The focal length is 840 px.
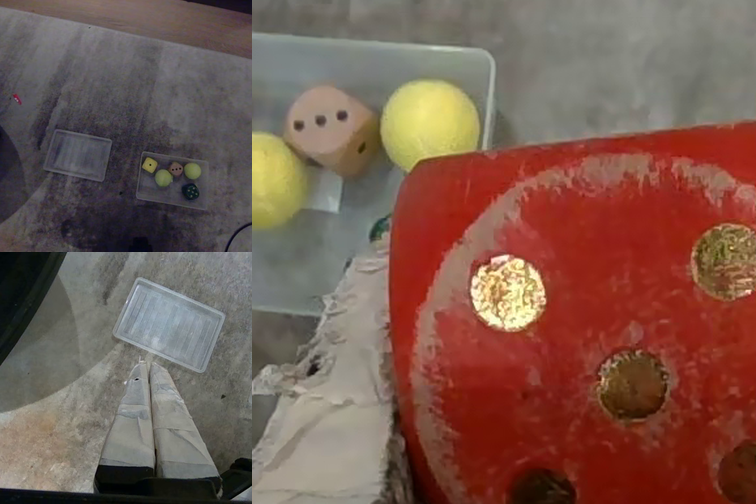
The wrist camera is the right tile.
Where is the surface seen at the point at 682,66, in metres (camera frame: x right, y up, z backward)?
(0.127, 0.130, -0.603)

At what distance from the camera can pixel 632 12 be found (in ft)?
2.01

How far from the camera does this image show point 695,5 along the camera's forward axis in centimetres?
60.8

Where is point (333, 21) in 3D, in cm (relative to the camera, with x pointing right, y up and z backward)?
(-12.5, 16.8, -64.0)

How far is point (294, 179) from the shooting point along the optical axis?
58.3cm

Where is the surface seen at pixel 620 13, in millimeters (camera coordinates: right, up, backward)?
(85, 170, -614)

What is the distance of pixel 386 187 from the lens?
61.5 cm

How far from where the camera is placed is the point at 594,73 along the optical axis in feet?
2.00

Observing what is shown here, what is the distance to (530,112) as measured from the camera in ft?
2.00

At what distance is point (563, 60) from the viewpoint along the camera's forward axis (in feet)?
2.01

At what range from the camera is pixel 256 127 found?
633 millimetres

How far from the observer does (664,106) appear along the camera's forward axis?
0.60 meters
